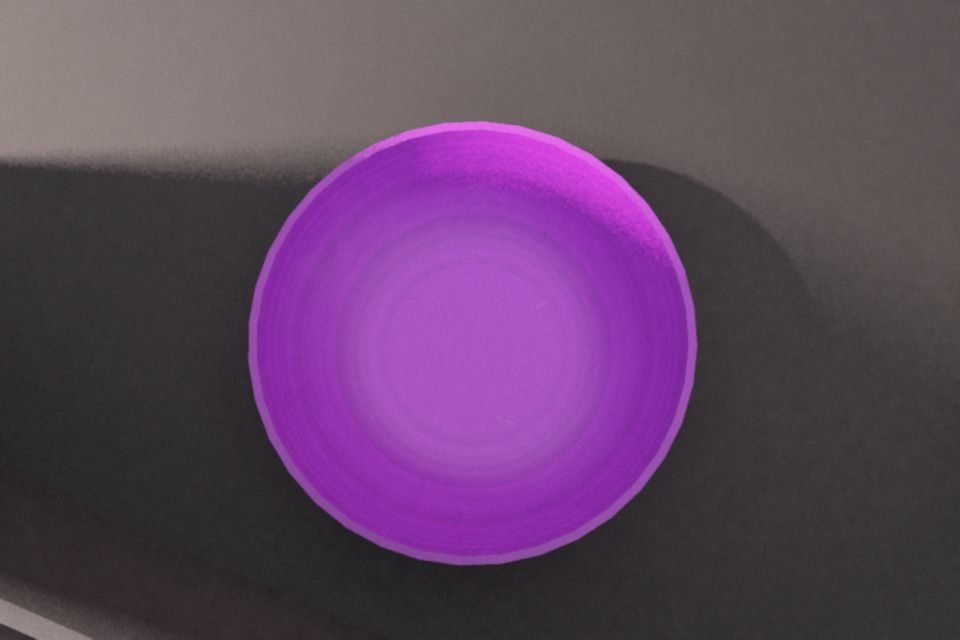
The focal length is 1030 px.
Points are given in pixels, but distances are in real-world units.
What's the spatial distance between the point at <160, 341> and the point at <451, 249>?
12.3 cm
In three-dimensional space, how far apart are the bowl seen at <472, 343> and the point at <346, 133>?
10.4 cm
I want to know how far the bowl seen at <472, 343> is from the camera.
41.0 cm
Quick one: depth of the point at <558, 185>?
39.9 cm
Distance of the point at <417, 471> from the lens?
39.6 cm
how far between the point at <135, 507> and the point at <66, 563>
11.0 cm
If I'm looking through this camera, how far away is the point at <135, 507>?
40.4 cm
